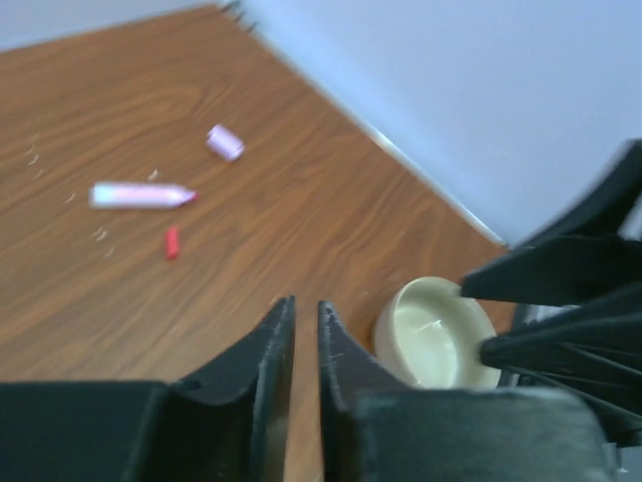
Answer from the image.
Q: Shifting my gaze from the pale pink cap seen at <222, 141> to the pink pen seen at <105, 195> in this shot, do my eyes move left or right?
A: left
Q: Suppose the pink pen seen at <105, 195> is centered in the frame; which way should the camera turn to center the pale pink cap seen at <222, 141> instead, left or right?
A: right
